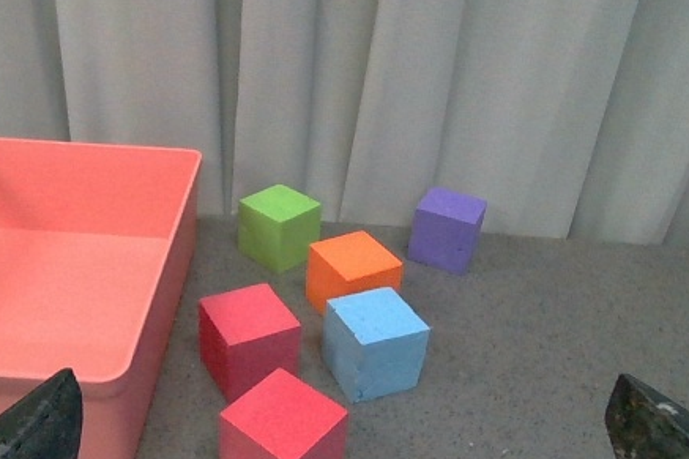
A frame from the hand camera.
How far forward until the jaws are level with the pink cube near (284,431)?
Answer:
Roughly 8.2 inches ahead of the tips.
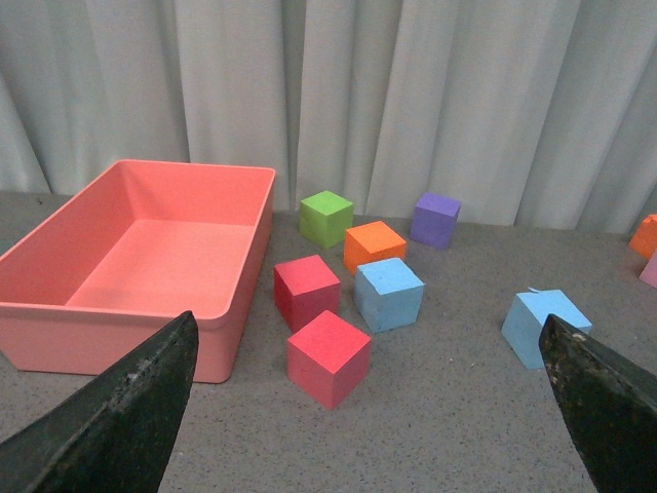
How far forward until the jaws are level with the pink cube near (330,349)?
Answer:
Roughly 8.3 inches ahead of the tips.
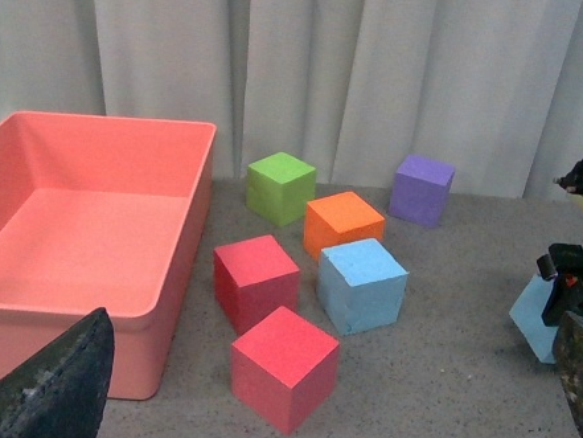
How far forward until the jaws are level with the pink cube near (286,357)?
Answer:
Roughly 8.3 inches ahead of the tips.
